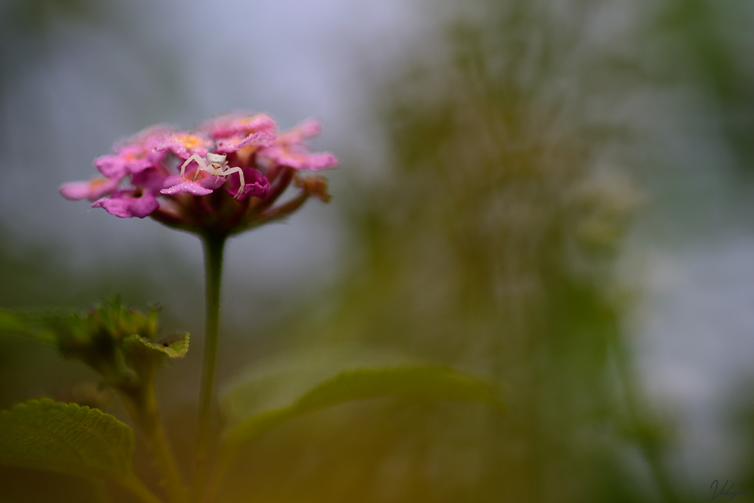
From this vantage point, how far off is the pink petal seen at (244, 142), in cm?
8.7 centimetres

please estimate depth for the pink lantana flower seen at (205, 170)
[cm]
8.7 centimetres

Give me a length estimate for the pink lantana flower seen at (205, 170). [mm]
32 millimetres

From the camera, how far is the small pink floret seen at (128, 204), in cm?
8.8 centimetres

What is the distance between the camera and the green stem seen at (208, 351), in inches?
3.6 inches

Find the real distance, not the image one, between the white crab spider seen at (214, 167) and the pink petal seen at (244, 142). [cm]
0.5 centimetres

